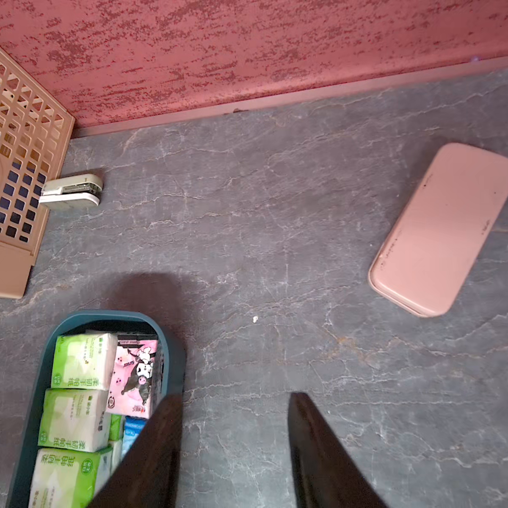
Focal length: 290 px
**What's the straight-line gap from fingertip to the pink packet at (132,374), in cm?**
Around 22.8 centimeters

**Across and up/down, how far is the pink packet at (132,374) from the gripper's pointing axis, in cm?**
Left by 10.1 centimeters; down by 14.7 centimeters

